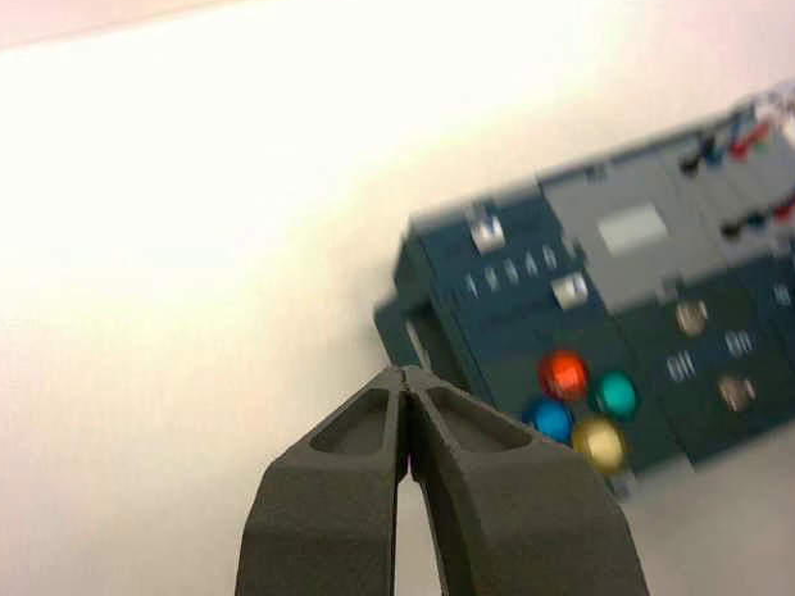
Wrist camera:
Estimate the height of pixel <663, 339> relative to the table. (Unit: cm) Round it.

It's 9cm up.

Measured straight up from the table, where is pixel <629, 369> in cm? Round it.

It's 9cm up.

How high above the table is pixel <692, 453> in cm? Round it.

It's 9cm up.

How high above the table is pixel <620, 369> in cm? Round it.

Its height is 9cm.

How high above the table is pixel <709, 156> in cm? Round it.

It's 9cm up.

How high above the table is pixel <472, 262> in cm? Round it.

Its height is 9cm.

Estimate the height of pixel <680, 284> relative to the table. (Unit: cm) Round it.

Its height is 9cm.

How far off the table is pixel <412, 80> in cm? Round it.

It's 0cm up.

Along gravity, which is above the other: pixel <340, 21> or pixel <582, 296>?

Pixel <582, 296> is higher.

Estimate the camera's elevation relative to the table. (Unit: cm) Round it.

It's 43cm up.

